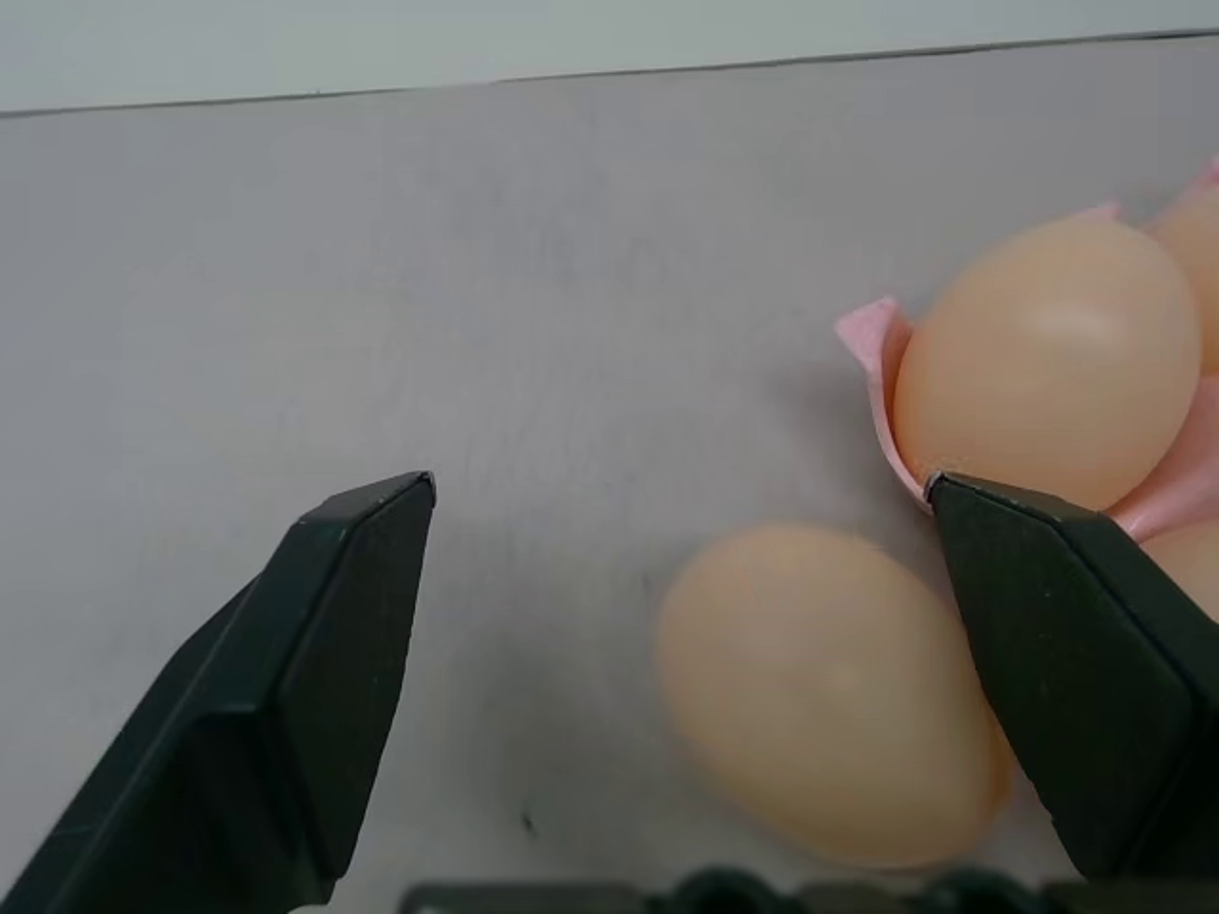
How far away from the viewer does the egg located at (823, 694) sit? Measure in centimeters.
8.4 centimeters
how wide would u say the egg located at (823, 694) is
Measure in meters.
0.036 meters
